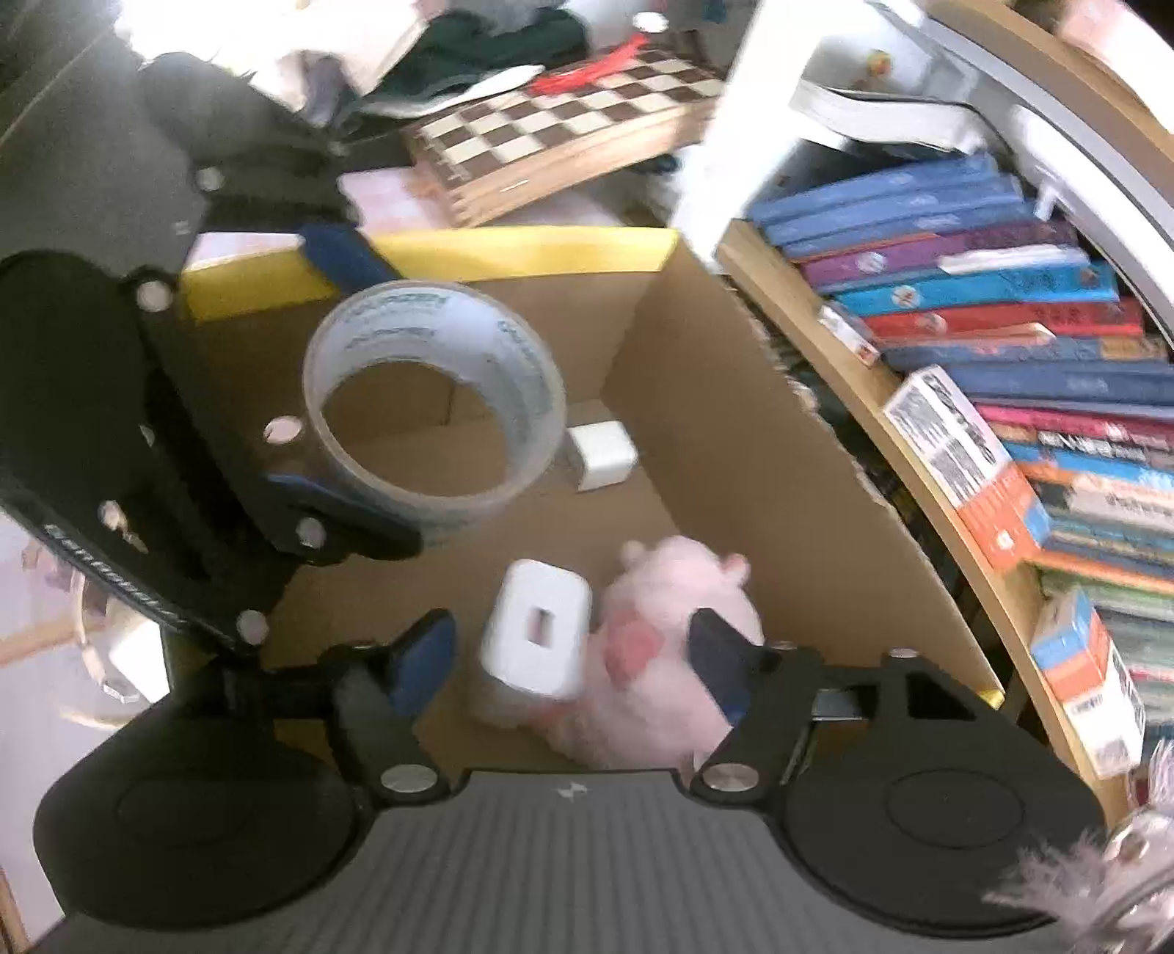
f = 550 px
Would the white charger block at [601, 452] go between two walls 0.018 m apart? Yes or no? no
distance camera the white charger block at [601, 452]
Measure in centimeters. 26.4
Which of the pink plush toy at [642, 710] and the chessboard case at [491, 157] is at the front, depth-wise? pink plush toy
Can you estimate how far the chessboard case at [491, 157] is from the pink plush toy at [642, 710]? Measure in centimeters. 38.7
